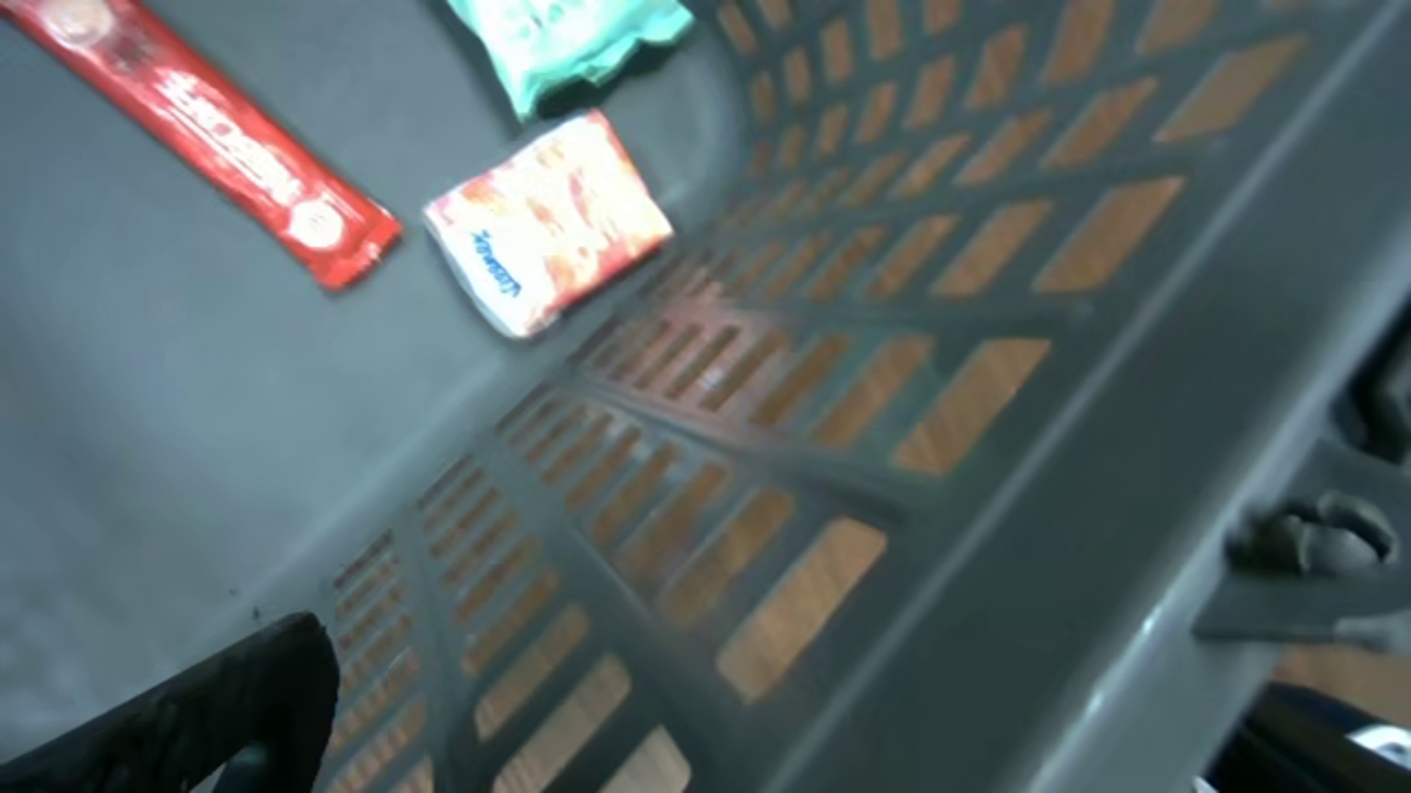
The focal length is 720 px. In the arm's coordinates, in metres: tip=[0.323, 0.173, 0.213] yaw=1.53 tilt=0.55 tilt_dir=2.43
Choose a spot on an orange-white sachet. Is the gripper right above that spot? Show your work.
Orange-white sachet: at (547, 221)
Where the gripper would land: (520, 466)
Offset right in the picture ≈ 0.008 m
Offset up in the picture ≈ 0.095 m
Picture right, in the arm's axes = (cos(yaw), sin(yaw)) = (cos(1.53), sin(1.53)) = (0.041, 0.999)
Picture up, in the arm's axes = (-sin(yaw), cos(yaw)) = (-0.999, 0.041)
Move = offset right × picture right + offset up × picture up = 0.008 × (0.041, 0.999) + 0.095 × (-0.999, 0.041) = (-0.095, 0.012) m
New position = tip + move = (0.323, 0.173) + (-0.095, 0.012) = (0.228, 0.185) m
Distance to move = √((-0.095)² + 0.012²) = 0.096 m
Lined up (within 0.02 m)? 0.096 ≥ 0.02, so no
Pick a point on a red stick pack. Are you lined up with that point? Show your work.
Red stick pack: at (221, 128)
Where the gripper would land: (520, 466)
Offset right in the picture ≈ -0.100 m
Offset up in the picture ≈ 0.119 m
Picture right, in the arm's axes = (cos(yaw), sin(yaw)) = (cos(1.53), sin(1.53)) = (0.041, 0.999)
Picture up, in the arm's axes = (-sin(yaw), cos(yaw)) = (-0.999, 0.041)
Move = offset right × picture right + offset up × picture up = -0.100 × (0.041, 0.999) + 0.119 × (-0.999, 0.041) = (-0.123, -0.095) m
New position = tip + move = (0.323, 0.173) + (-0.123, -0.095) = (0.200, 0.078) m
Distance to move = √((-0.123)² + (-0.095)²) = 0.155 m
Lined up (within 0.02 m)? 0.155 ≥ 0.02, so no
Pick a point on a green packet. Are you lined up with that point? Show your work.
Green packet: at (561, 34)
Where the gripper would land: (520, 466)
Offset right in the picture ≈ 0.011 m
Offset up in the picture ≈ 0.164 m
Picture right, in the arm's axes = (cos(yaw), sin(yaw)) = (cos(1.53), sin(1.53)) = (0.041, 0.999)
Picture up, in the arm's axes = (-sin(yaw), cos(yaw)) = (-0.999, 0.041)
Move = offset right × picture right + offset up × picture up = 0.011 × (0.041, 0.999) + 0.164 × (-0.999, 0.041) = (-0.163, 0.018) m
New position = tip + move = (0.323, 0.173) + (-0.163, 0.018) = (0.160, 0.191) m
Distance to move = √((-0.163)² + 0.018²) = 0.164 m
Lined up (within 0.02 m)? 0.164 ≥ 0.02, so no
